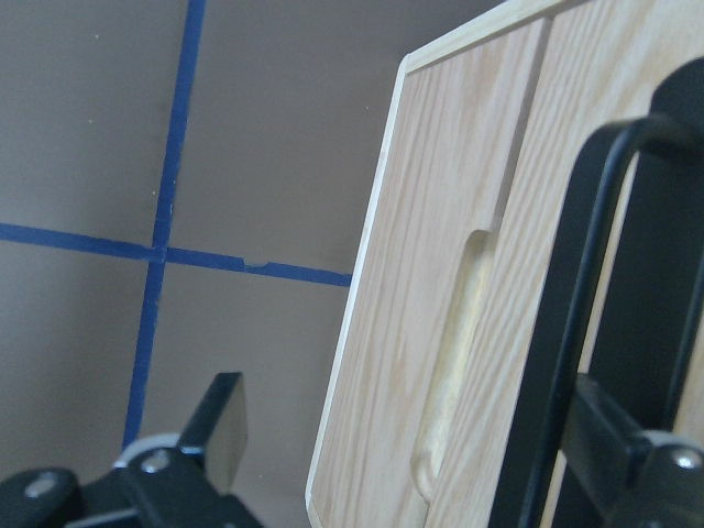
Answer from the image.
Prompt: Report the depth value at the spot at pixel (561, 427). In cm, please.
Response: 13.6

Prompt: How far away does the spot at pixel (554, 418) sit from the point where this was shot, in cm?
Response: 13.4

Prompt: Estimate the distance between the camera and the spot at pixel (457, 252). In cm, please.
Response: 24.2

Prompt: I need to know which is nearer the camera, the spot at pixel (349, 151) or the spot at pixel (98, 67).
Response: spot at pixel (98, 67)

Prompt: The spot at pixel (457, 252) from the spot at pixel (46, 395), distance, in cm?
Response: 27.2

